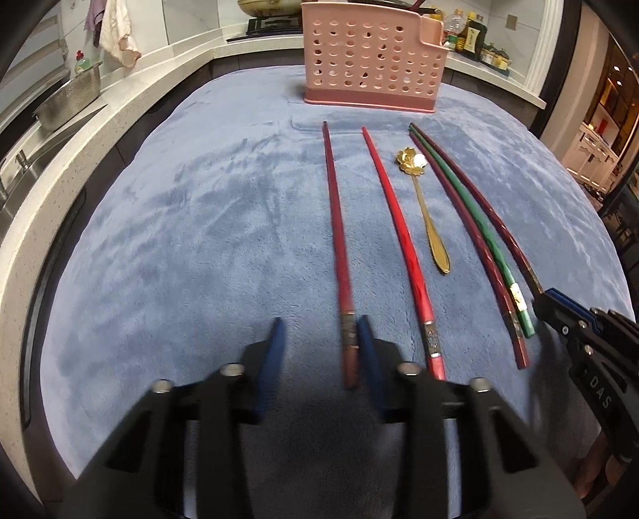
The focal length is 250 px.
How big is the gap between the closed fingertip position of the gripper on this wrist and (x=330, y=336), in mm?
12

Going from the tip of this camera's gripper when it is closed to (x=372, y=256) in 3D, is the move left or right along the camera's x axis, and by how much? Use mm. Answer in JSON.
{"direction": "right", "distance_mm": 32}

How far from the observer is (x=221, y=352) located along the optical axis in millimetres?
114

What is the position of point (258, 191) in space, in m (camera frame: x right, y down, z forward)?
(-0.046, -0.050, 0.173)

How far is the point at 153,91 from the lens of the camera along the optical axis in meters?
0.292

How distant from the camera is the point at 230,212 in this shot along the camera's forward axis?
161 millimetres

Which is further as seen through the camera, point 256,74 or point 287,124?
point 256,74

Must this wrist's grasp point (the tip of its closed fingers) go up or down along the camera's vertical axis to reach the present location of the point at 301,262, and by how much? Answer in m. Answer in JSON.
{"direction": "up", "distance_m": 0.033}

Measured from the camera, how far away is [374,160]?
0.195m

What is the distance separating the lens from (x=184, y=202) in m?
0.168

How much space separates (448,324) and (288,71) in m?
0.504

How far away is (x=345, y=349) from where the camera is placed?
0.117 m

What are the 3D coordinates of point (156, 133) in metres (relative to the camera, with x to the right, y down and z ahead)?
(-0.233, -0.180, 0.260)

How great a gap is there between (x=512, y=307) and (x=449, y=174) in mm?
128

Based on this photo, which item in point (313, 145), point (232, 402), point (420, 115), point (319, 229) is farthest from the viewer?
point (420, 115)

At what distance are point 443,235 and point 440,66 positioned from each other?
24.8 cm

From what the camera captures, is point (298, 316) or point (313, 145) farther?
point (313, 145)

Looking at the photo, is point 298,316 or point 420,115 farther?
point 420,115

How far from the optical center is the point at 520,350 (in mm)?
107

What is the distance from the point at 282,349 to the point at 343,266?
0.060 meters

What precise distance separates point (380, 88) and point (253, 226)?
24.7 centimetres

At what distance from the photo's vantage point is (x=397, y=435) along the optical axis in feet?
0.307

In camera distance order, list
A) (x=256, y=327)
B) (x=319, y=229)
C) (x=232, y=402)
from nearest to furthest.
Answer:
(x=232, y=402) < (x=256, y=327) < (x=319, y=229)

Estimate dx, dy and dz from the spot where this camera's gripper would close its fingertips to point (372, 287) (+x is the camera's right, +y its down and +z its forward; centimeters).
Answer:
(3.0, -1.9, 0.6)

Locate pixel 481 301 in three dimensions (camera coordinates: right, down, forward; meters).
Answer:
(0.102, 0.027, 0.130)

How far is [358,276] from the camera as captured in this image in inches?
5.50

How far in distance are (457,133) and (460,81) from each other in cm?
67.7
